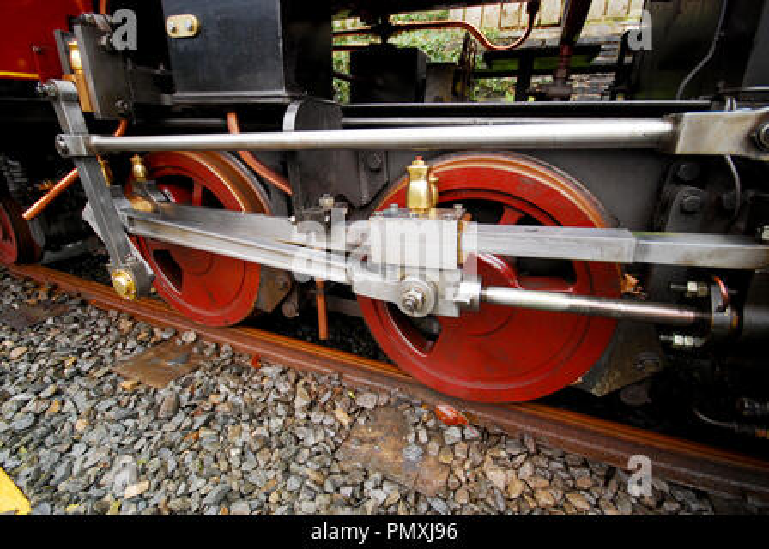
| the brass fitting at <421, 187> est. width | 0.2 ft |
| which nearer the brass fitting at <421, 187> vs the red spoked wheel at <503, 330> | the brass fitting |
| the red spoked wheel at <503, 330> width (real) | 2.1 ft |
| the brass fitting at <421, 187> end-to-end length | 0.4 ft |
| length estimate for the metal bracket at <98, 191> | 2.1 ft |
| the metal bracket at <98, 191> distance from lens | 4.3 ft |
